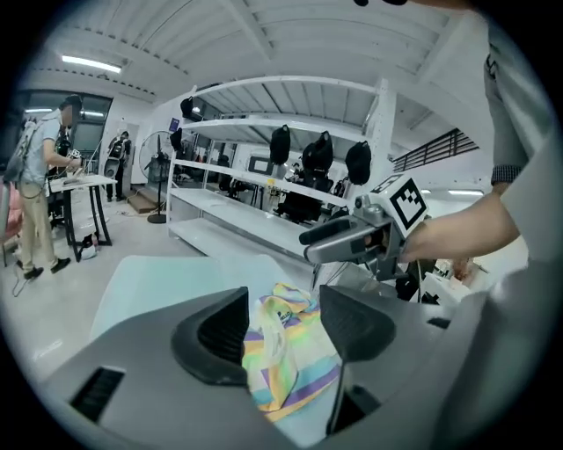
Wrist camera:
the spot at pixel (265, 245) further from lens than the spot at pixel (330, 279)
Yes
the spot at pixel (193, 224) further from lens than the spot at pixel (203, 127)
Yes
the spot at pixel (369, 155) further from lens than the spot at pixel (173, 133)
No
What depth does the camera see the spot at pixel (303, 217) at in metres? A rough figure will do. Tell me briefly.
Approximately 1.7 meters.
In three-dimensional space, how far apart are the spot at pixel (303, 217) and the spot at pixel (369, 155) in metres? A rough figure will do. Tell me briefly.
Around 1.2 meters, point to point.
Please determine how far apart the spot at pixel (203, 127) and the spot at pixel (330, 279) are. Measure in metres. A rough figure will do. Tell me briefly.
Around 2.0 meters.
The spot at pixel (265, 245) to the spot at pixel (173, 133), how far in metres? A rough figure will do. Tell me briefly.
I get 1.8 meters.
